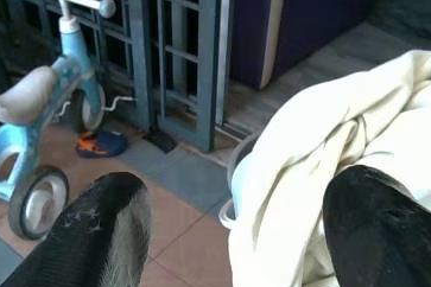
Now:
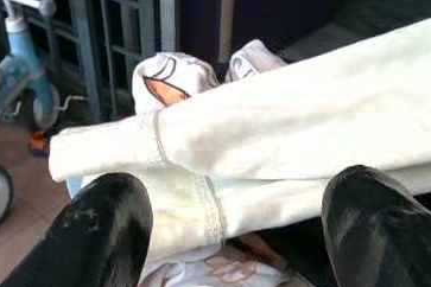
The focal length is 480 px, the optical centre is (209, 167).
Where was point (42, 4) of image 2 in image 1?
[102, 4]
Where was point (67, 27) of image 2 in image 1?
[116, 27]
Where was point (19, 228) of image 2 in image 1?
hidden
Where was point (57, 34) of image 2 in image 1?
[106, 35]
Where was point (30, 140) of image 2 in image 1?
[78, 141]
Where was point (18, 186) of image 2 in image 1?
[72, 189]
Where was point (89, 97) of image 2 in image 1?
[137, 98]
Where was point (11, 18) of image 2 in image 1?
[65, 18]
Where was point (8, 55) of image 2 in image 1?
[61, 55]
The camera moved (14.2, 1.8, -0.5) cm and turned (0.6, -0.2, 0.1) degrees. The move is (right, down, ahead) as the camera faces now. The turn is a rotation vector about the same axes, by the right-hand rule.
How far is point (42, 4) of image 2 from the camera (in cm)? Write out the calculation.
Match in image 1: (102, 4)
Lens distortion: small
Without the rotation = (102, 4) rotated by (-0.6, 0.2, -0.1) degrees = (104, 10)
Shift in x = 104 - 42 = 62 px
Pixels from centre = 104 - 209 = -105 px
Depth = (focal length * move right - pixels from centre * move ahead) / shift = (480 * 14.2 - (-105) * (-0.5)) / 62 = (6816 - 52.5) / 62 = 6763.5 / 62 = 109.1 cm
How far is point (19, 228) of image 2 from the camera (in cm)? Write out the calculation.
Match in image 1: hidden, so can't triangulate
Depth by eye: about 113.9 cm
